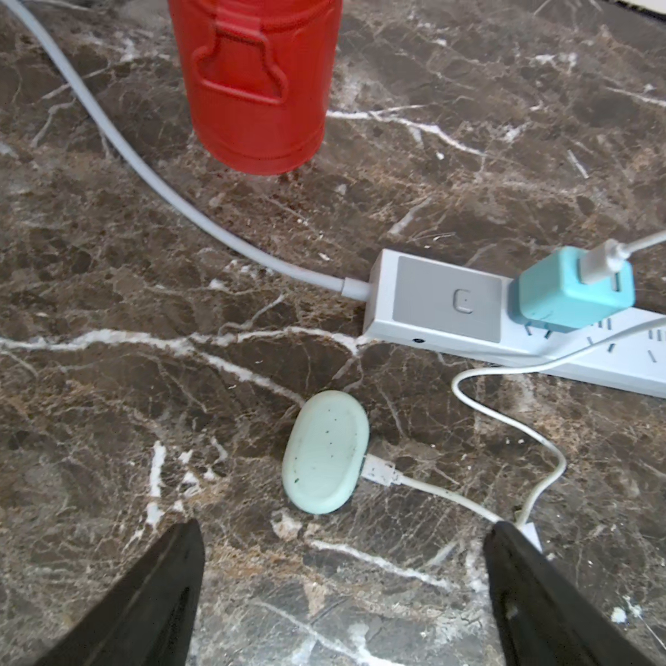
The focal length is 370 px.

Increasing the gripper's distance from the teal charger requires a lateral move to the left.
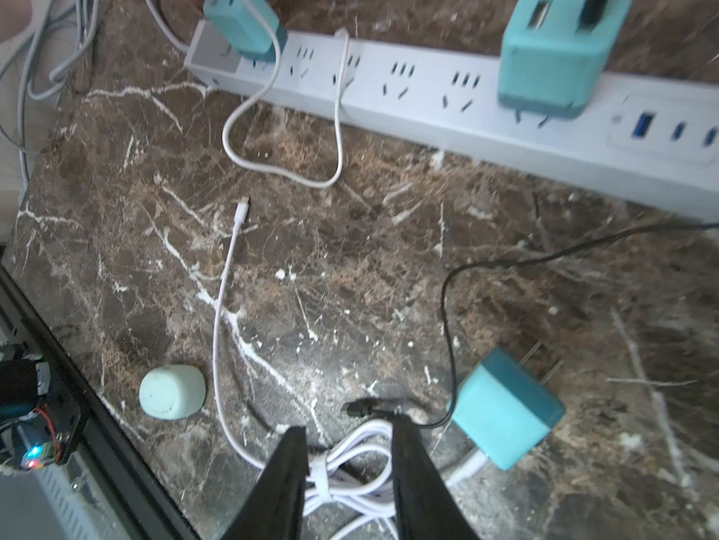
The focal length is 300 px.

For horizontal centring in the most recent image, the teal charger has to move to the left.
